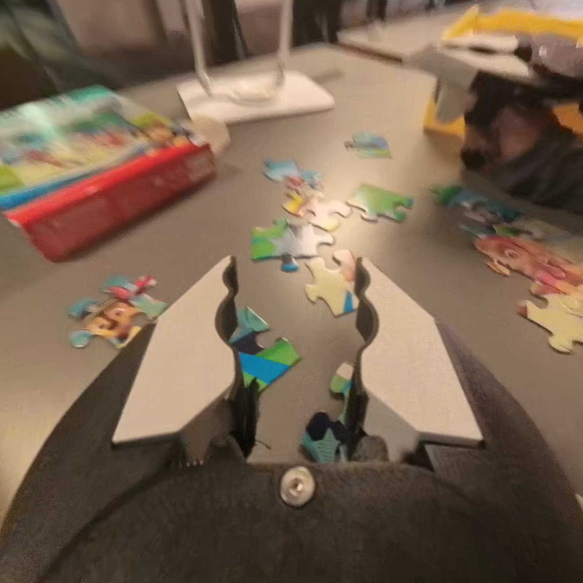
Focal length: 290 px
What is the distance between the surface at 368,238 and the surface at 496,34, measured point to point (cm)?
About 22.0 cm apart.
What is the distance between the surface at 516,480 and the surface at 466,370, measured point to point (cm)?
About 2.6 cm apart.
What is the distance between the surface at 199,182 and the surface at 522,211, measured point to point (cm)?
About 34.0 cm apart.
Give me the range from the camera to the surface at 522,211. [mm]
Approximately 286 mm.
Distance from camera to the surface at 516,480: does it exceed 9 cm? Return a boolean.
false
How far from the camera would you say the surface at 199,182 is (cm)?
Roughly 31.9 cm from the viewpoint.
